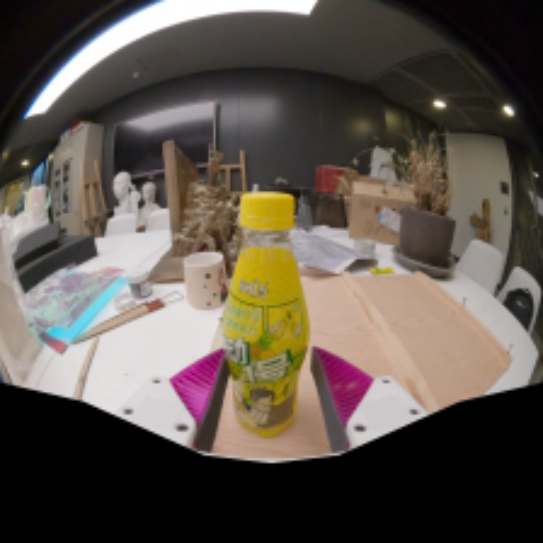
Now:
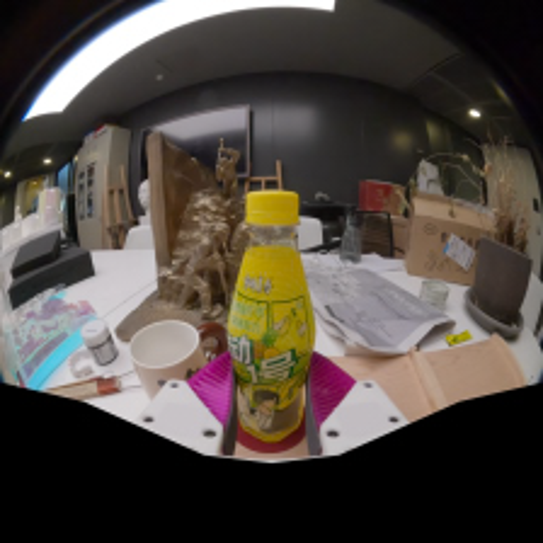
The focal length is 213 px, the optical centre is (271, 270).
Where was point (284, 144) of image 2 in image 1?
[248, 134]
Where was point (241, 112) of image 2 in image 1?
[208, 106]
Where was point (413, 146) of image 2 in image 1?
[370, 133]
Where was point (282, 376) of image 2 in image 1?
moved
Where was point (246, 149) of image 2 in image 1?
[212, 139]
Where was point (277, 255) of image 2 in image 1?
moved
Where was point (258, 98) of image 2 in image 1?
[224, 92]
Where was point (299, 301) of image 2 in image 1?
moved
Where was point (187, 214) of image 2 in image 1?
[189, 198]
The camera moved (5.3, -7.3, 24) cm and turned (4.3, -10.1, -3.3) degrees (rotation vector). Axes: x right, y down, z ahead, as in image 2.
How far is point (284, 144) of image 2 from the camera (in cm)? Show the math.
Same point in image 1: (248, 134)
Lens distortion: too large to triangulate
Depth by eye ≈ 204.9 cm
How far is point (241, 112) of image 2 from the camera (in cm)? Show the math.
Same point in image 1: (208, 106)
Lens distortion: too large to triangulate
Depth by eye ≈ 189.2 cm
